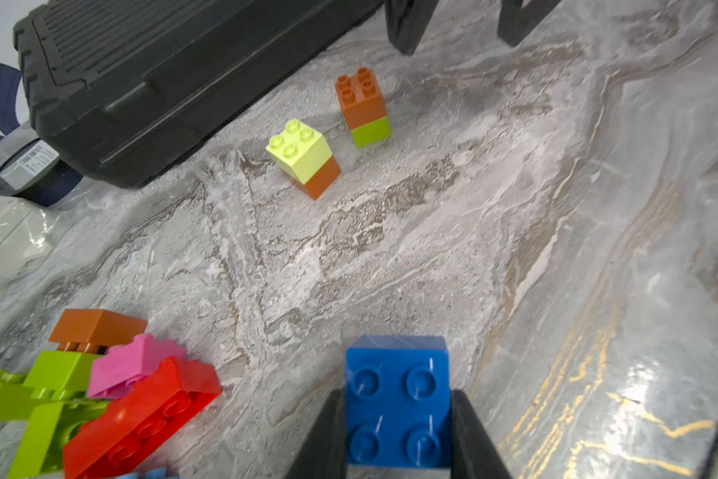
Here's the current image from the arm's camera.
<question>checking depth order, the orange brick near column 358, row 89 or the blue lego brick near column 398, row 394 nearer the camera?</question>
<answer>The blue lego brick</answer>
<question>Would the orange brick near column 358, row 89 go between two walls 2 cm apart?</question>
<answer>No</answer>
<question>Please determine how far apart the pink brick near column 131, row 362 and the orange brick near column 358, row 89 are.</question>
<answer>About 21.6 cm</answer>
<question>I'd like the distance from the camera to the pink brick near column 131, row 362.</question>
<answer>About 16.1 cm</answer>
